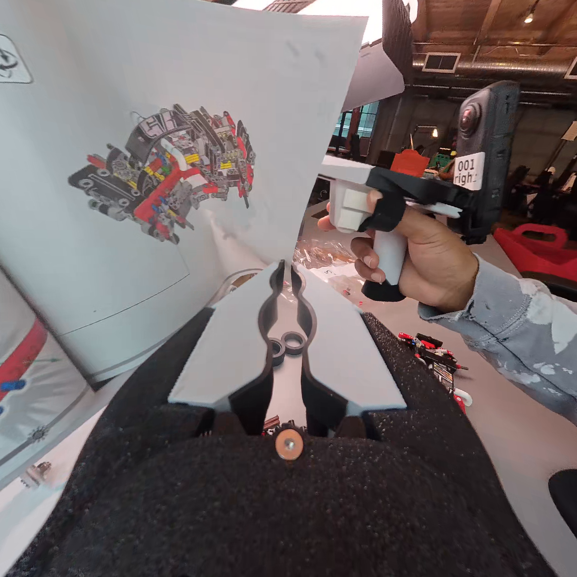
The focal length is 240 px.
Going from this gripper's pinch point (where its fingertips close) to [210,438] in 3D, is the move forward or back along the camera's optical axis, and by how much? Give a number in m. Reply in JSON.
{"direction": "back", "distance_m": 0.099}

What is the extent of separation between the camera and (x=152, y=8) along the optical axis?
117 mm

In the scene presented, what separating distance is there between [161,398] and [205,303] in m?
0.13

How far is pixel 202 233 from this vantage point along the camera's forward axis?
0.18 meters

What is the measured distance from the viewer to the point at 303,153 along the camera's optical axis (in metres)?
0.13

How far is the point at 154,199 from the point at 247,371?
131 mm

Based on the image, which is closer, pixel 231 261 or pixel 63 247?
pixel 63 247

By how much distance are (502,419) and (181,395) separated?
46.3 cm

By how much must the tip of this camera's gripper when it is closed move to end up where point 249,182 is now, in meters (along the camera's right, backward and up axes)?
(-0.025, -0.001, 0.053)

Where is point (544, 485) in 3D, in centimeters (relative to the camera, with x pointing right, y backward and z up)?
(29.8, -28.1, -22.8)

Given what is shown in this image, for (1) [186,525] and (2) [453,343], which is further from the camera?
(2) [453,343]

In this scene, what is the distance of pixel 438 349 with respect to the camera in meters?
0.41

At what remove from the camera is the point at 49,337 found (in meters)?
0.12

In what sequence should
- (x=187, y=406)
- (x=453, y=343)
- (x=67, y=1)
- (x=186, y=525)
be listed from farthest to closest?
(x=453, y=343)
(x=67, y=1)
(x=187, y=406)
(x=186, y=525)

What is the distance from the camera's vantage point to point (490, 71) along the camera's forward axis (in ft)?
16.32

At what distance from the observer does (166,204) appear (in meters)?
0.15

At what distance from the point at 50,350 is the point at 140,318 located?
0.132ft

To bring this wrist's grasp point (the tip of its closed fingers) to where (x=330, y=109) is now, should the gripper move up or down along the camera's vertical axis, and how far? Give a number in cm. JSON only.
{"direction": "up", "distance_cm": 7.8}

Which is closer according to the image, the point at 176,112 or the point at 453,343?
the point at 176,112

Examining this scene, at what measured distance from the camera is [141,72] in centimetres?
12.8

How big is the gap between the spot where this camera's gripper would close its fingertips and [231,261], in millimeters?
65

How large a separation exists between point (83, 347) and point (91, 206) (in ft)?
0.24

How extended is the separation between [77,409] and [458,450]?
16.6cm

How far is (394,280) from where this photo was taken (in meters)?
0.26

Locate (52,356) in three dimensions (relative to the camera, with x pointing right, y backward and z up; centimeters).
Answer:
(-11.5, -11.8, -3.3)

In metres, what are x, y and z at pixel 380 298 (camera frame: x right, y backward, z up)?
(0.102, -0.267, -0.011)

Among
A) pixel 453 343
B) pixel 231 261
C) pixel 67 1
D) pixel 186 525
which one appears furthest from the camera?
pixel 453 343
